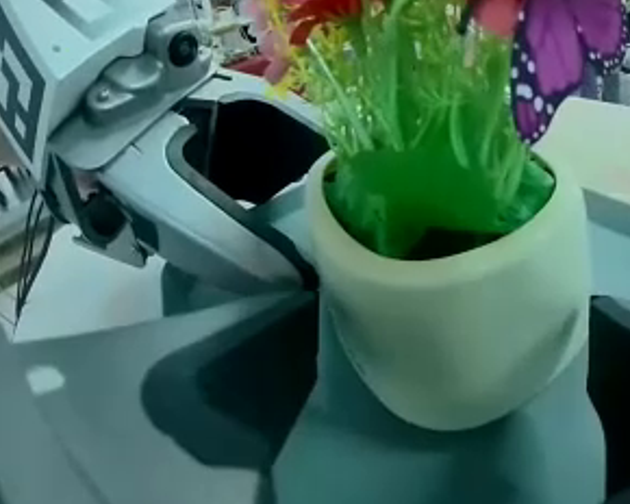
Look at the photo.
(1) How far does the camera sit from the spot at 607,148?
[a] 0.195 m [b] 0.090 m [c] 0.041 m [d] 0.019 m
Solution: a
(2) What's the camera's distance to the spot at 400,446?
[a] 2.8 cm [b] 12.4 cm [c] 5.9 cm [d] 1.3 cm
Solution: b
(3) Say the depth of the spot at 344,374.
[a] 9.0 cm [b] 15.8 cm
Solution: b
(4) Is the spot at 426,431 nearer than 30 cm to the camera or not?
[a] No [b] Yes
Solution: b
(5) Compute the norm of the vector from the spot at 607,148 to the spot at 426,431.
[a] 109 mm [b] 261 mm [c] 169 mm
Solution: b
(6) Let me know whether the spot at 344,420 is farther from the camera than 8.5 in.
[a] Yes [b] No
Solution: b
